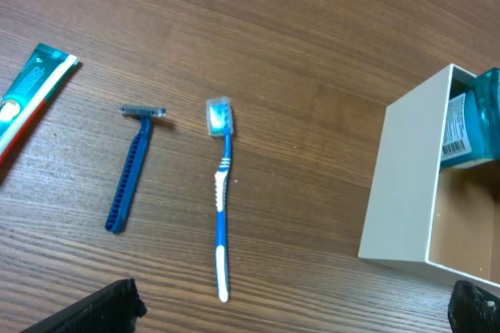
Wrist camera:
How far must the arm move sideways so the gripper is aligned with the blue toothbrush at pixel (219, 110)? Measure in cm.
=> Left by 7.1 centimeters
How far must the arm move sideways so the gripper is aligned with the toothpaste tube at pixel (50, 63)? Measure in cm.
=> Left by 20.7 centimeters
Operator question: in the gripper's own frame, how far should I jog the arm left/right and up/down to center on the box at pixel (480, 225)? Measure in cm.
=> Right by 23.1 centimeters, down by 15.4 centimeters
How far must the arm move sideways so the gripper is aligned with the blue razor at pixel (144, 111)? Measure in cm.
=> Left by 13.2 centimeters
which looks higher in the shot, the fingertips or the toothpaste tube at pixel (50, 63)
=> The toothpaste tube at pixel (50, 63)
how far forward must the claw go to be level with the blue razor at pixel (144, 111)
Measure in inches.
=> 8.3 inches
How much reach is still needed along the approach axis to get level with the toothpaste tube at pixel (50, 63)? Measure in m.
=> 0.218 meters
